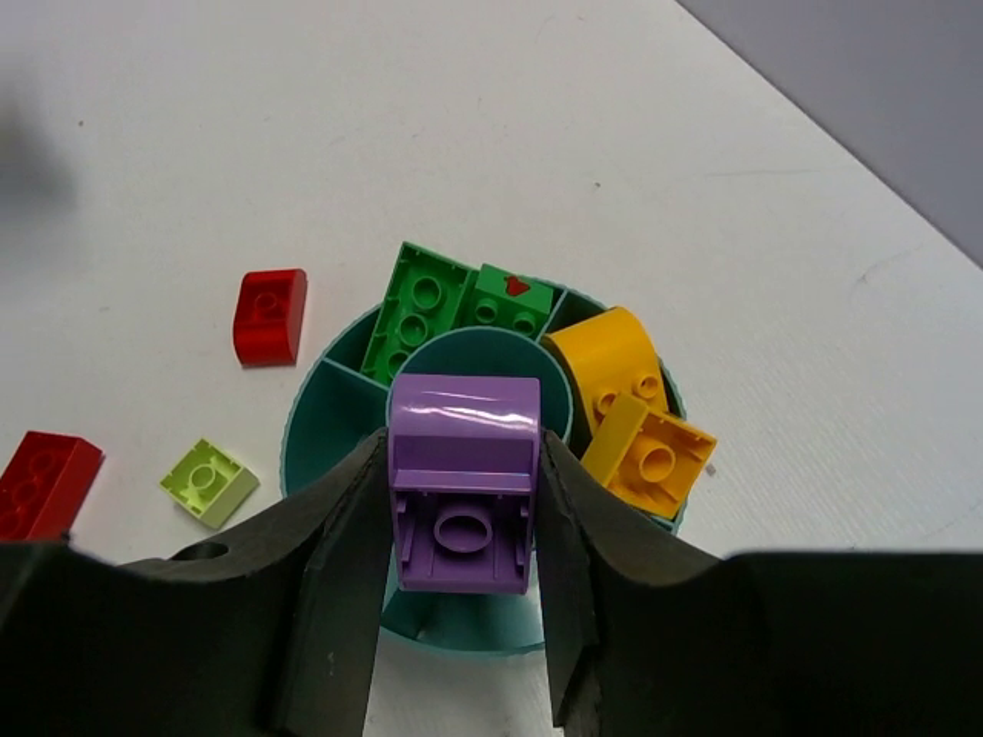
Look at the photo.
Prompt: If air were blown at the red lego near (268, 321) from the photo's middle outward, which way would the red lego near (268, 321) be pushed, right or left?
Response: left

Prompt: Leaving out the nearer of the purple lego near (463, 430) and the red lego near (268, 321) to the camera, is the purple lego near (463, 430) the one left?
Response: no

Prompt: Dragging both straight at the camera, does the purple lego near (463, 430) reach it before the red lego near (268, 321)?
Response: yes

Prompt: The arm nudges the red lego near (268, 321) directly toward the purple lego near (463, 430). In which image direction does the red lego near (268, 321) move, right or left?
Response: right

